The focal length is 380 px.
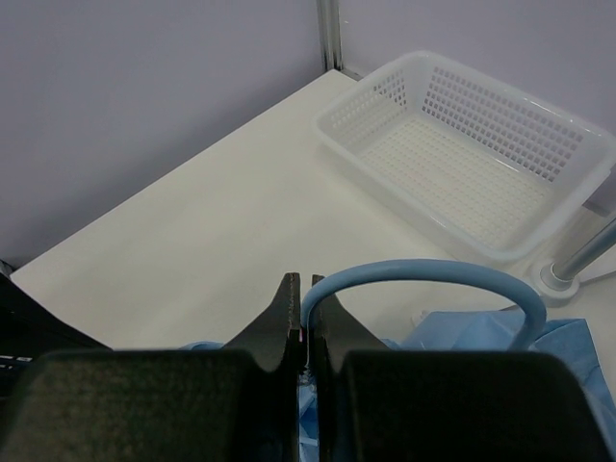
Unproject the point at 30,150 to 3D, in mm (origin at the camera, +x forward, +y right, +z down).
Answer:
(543, -411, -123)

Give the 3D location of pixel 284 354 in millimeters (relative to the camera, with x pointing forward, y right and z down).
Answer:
(72, -5, 23)

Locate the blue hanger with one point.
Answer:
(423,272)

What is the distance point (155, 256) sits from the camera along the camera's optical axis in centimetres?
57.8

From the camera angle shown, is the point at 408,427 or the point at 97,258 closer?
the point at 408,427

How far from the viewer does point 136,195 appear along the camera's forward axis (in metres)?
0.66

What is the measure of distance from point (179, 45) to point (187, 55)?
0.77 inches

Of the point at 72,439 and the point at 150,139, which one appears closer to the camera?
the point at 72,439

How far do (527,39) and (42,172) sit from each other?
0.72m

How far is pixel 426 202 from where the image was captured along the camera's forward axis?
1.880 ft

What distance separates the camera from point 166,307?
0.53m

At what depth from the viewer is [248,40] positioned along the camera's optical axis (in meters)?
0.67

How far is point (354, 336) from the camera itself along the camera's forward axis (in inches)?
3.37

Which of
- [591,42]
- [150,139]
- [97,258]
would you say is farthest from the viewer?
[150,139]

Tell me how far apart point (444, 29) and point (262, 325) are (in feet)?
2.07

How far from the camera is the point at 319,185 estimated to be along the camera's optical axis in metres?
0.62

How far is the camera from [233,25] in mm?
631

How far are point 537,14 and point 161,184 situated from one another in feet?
2.01
